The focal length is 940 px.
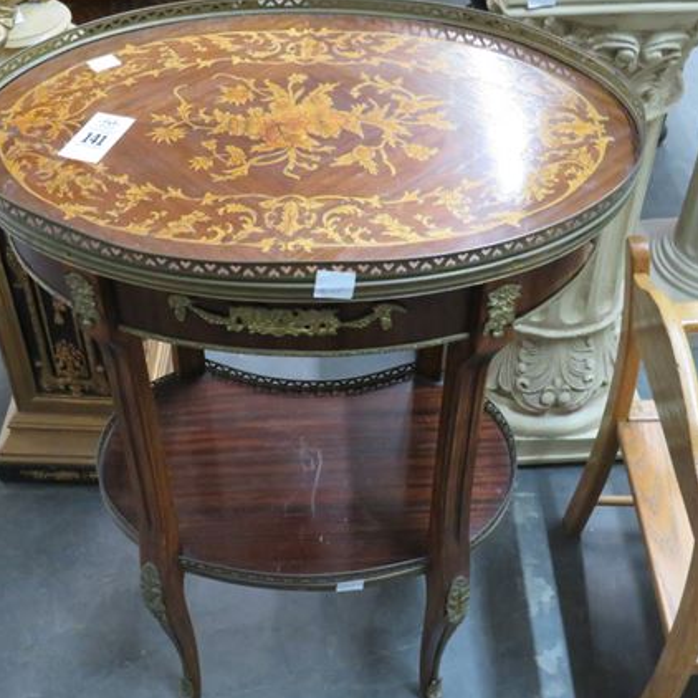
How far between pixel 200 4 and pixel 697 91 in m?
2.23

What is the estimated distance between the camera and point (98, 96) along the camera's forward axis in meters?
1.33

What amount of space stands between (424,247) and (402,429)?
72 centimetres

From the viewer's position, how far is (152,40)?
1465mm

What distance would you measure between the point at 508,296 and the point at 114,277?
1.48 ft

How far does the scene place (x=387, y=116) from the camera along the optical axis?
1295 mm

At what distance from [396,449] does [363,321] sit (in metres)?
0.65

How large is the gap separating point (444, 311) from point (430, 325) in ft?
0.07

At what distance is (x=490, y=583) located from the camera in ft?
6.23

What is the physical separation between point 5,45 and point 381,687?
133cm

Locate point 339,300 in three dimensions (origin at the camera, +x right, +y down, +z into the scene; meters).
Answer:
(-0.01, -0.05, 1.03)

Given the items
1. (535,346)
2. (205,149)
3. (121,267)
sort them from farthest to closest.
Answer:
(535,346) > (205,149) > (121,267)

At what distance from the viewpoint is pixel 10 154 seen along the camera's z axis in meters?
1.21

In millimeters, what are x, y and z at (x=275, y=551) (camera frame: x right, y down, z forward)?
(-119, 326, 1508)

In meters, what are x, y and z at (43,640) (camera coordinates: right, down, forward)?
(-0.59, 0.56, 1.78)

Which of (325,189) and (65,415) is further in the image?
(65,415)

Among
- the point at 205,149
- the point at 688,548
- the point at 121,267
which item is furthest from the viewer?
the point at 688,548

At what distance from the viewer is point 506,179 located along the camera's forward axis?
118 cm

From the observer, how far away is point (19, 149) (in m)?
1.22

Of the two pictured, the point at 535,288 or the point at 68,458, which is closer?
the point at 535,288

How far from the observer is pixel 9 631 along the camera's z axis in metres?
1.79

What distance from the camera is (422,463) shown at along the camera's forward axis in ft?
5.45
